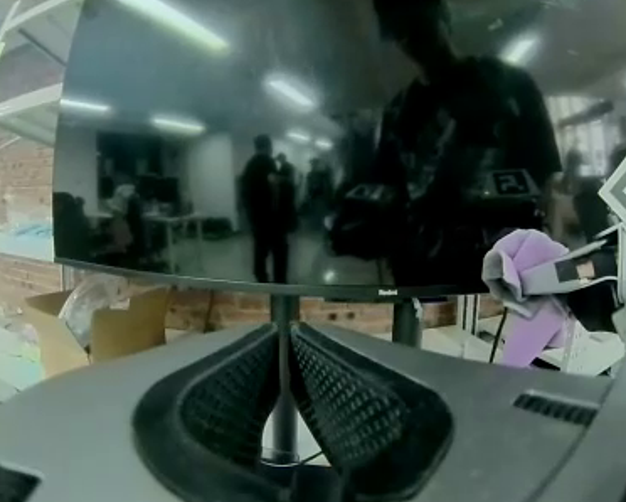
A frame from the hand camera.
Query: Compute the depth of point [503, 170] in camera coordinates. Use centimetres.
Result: around 26.0 centimetres
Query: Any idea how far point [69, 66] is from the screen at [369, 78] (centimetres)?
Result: around 65.1 centimetres
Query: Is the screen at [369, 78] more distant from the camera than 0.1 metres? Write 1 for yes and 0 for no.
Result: 1
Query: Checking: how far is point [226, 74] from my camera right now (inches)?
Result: around 11.3 inches
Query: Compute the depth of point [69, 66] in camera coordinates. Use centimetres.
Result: around 32.2 centimetres
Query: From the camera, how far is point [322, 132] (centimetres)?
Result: around 28.8 centimetres
